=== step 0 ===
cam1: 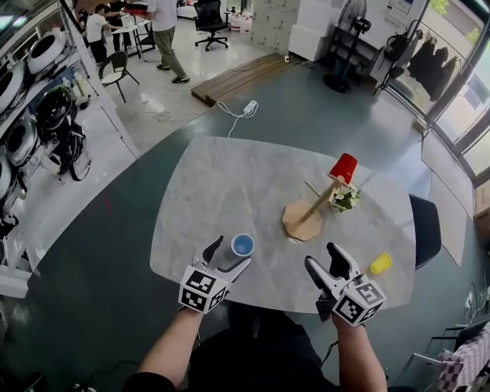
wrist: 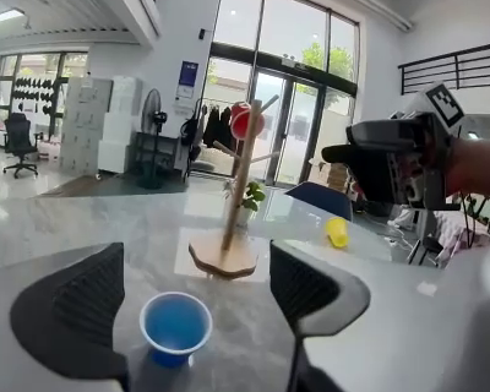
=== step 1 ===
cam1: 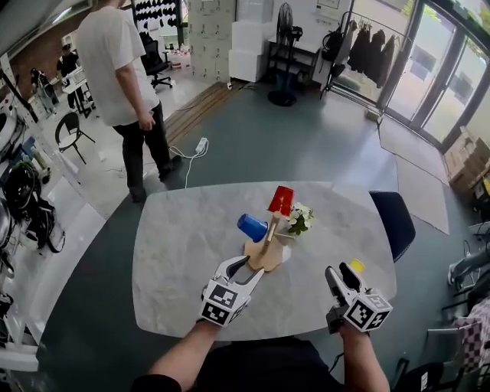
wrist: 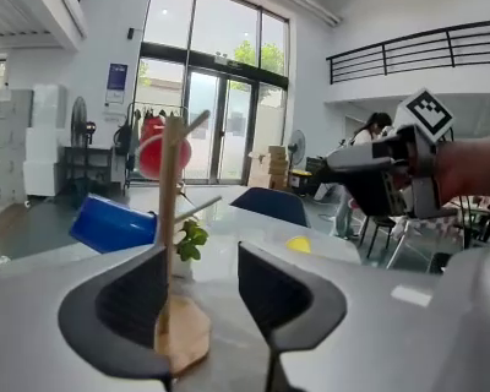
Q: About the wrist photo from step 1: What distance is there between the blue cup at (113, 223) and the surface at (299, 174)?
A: About 4.05 m.
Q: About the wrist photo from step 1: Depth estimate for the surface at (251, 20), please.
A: About 3.20 m.
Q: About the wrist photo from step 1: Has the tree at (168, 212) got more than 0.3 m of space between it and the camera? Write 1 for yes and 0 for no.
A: 0
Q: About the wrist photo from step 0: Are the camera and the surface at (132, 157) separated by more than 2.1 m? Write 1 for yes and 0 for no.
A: 1
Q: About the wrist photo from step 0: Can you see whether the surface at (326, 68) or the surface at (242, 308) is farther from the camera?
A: The surface at (326, 68).
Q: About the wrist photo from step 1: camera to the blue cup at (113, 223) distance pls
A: About 0.15 m.
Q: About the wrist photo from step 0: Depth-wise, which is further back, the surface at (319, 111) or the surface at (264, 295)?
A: The surface at (319, 111).
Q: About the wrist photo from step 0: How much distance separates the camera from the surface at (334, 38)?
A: About 3.33 m.
